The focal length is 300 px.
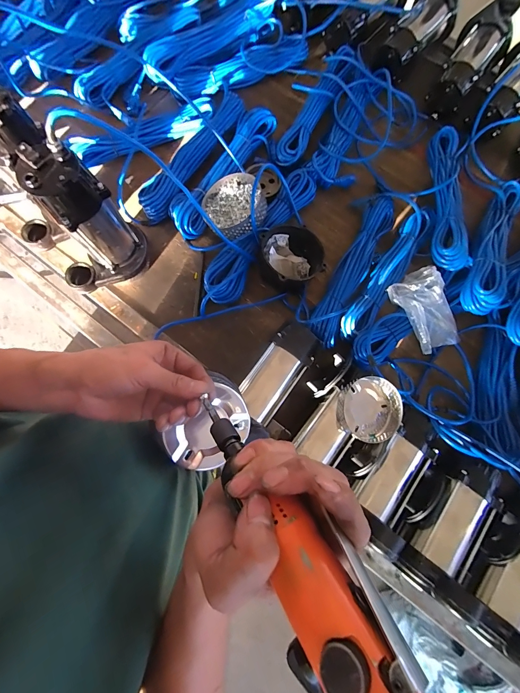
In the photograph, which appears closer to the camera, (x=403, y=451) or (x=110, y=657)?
(x=110, y=657)

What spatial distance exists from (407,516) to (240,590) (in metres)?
0.469

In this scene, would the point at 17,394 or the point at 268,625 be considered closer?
the point at 17,394

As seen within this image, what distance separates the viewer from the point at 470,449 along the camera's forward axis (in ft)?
1.662

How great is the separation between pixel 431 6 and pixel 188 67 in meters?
0.626

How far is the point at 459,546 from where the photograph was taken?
19.20 inches

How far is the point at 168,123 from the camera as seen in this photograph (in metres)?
0.716

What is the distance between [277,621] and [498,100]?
1.948m

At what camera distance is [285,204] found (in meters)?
0.668

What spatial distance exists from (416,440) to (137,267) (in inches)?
24.59

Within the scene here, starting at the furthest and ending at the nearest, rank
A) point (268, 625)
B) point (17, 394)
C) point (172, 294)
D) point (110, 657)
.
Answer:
point (268, 625) → point (172, 294) → point (17, 394) → point (110, 657)

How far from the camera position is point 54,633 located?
191mm

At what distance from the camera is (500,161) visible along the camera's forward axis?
758 millimetres

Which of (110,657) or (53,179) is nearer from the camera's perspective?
(110,657)

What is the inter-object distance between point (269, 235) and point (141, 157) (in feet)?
1.282

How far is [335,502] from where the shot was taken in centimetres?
15.5

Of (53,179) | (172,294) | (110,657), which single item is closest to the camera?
(110,657)

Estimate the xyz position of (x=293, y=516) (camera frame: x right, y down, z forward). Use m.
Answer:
(0.019, 0.096, 0.169)

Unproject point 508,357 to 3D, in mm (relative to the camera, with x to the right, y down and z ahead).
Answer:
(499, 23, 603)

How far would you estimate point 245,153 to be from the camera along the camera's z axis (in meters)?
0.711

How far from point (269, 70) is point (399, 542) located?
1.053 meters

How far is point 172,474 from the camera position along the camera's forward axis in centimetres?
36.5

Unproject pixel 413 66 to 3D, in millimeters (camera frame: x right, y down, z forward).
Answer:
(384, -702, 754)
